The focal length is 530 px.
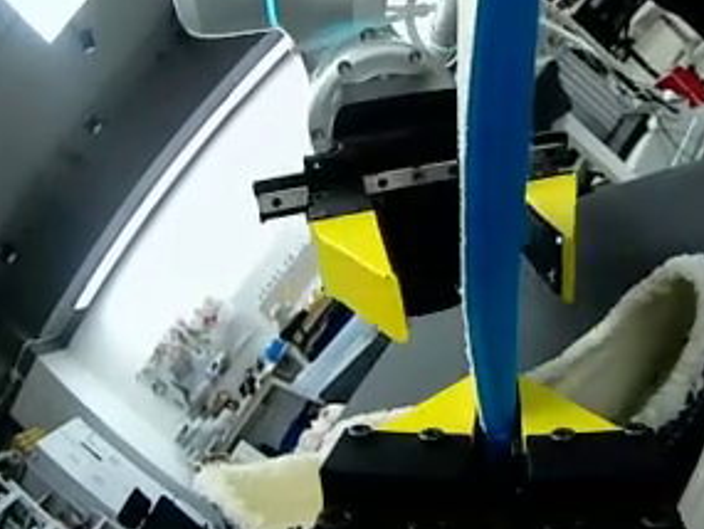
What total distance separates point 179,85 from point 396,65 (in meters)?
4.362

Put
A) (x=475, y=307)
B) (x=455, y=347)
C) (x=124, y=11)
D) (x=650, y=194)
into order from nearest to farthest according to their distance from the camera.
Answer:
(x=475, y=307)
(x=650, y=194)
(x=455, y=347)
(x=124, y=11)

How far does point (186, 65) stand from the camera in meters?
4.133

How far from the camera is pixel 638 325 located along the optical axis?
0.138 m

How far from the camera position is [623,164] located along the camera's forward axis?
140.9cm

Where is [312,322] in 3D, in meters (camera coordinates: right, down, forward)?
(-0.339, 0.480, 4.342)

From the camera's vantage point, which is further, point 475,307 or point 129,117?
point 129,117

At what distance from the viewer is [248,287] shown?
14.576 ft

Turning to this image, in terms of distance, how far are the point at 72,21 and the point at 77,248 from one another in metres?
1.929

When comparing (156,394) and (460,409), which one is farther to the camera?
(156,394)

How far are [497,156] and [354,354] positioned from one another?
1573 mm

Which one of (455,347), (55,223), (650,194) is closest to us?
(650,194)

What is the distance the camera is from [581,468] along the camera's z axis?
0.072m

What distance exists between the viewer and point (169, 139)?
4151 millimetres

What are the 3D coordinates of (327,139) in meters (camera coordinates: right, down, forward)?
(-0.016, -0.073, 0.305)

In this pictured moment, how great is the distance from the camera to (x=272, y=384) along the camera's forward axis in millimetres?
4233

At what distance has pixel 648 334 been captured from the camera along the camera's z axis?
13.6cm

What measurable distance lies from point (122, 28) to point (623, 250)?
4.119m

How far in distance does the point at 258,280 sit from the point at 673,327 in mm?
4414

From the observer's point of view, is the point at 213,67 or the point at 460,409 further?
the point at 213,67

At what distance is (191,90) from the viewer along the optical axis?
13.614ft

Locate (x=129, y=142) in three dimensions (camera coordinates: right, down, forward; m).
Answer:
(-1.958, -0.944, 4.124)

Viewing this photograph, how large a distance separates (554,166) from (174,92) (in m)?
4.469
